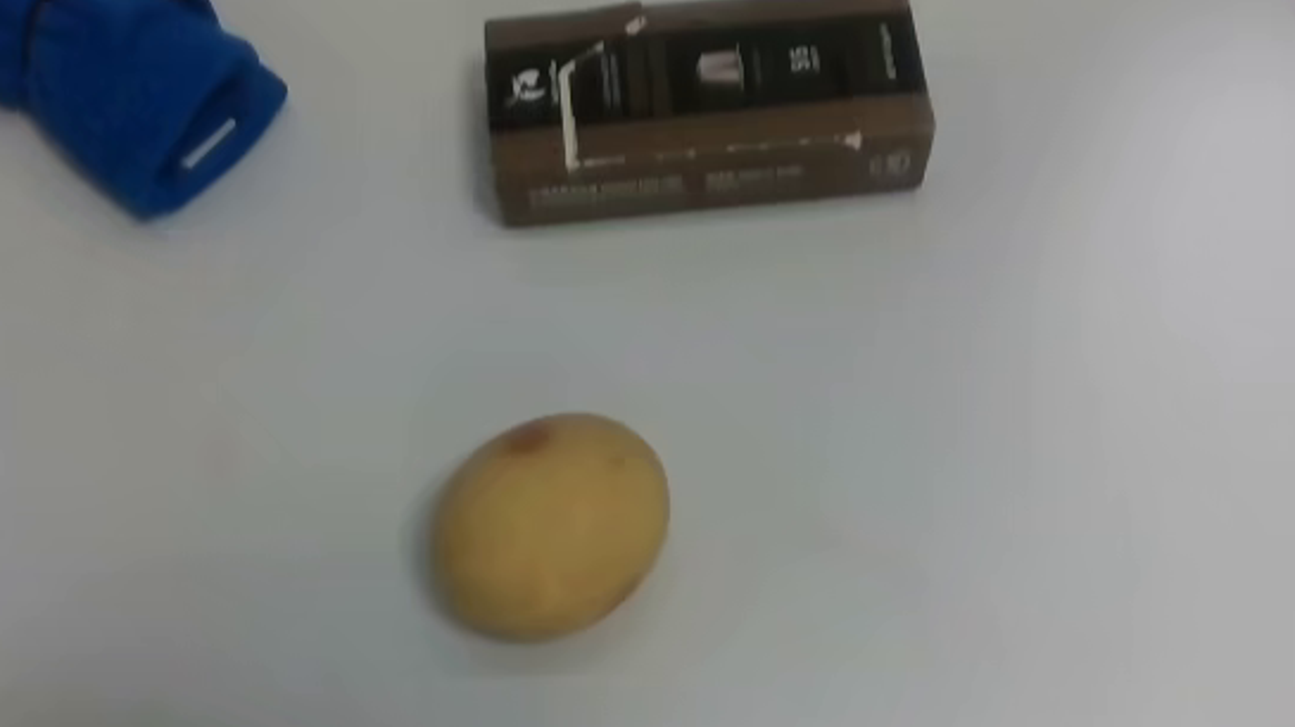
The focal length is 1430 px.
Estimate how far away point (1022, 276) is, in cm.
48.4
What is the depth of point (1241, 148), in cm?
49.9
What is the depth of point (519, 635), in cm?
42.1
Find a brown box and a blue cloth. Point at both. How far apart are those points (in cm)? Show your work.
Brown box: pixel (709, 98), depth ≈ 47.4 cm
Blue cloth: pixel (79, 34), depth ≈ 48.5 cm
Difference in the image plane ≈ 21.2 cm
Depth difference = 48.5 − 47.4 = 1.1 cm
Distance = √(difference in the image plane² + depth difference²) = √(21.2² + 1.1²) = 21.2 cm
